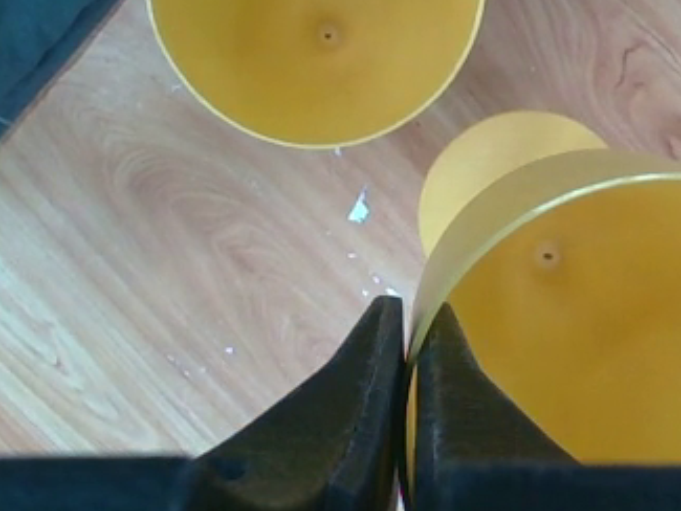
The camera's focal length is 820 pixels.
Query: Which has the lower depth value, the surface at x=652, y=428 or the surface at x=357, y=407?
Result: The surface at x=357, y=407
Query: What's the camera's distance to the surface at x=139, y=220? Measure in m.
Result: 0.375 metres
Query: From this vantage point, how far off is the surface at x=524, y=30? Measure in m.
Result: 0.360 metres
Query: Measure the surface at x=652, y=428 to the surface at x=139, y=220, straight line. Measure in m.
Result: 0.259 metres
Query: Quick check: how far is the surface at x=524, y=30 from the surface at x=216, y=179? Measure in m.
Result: 0.154 metres
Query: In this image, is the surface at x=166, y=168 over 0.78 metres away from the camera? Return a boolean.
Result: False
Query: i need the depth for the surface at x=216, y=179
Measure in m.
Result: 0.372 metres
